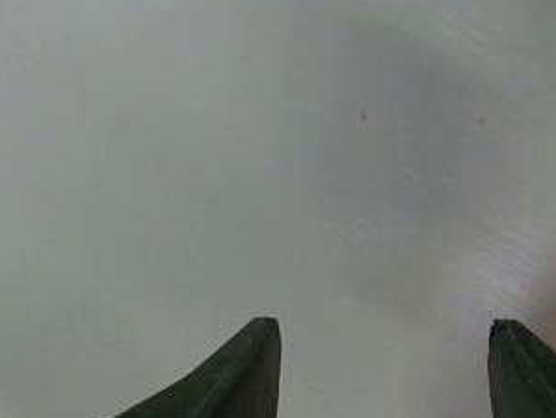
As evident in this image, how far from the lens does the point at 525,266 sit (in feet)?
0.824

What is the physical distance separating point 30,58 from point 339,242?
13.8 cm

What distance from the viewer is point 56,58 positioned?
0.296m

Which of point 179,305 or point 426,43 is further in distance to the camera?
point 179,305

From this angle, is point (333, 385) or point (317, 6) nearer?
point (317, 6)

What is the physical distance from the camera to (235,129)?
0.277 metres

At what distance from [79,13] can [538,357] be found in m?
0.229

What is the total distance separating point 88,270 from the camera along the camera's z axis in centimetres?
32.4

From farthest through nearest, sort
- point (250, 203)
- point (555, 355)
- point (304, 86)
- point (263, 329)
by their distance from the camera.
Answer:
point (250, 203) > point (304, 86) > point (263, 329) > point (555, 355)

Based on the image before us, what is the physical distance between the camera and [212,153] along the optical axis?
0.930 ft

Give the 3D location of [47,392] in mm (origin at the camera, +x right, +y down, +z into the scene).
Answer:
(-106, 86, 357)

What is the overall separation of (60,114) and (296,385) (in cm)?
14.3

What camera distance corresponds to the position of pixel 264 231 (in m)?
0.286

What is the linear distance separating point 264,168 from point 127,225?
0.067 metres

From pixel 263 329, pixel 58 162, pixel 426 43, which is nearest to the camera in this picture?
pixel 263 329

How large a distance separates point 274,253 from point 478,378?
0.304 feet

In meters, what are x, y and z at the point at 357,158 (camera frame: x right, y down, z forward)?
(0.029, -0.018, 0.262)

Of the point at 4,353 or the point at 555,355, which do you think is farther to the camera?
the point at 4,353

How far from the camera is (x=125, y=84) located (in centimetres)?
28.8

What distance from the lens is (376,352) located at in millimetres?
285

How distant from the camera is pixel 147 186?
0.981ft

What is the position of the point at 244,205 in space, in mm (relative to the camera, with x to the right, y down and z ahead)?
(-12, -1, 286)

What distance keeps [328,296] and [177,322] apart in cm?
6.9
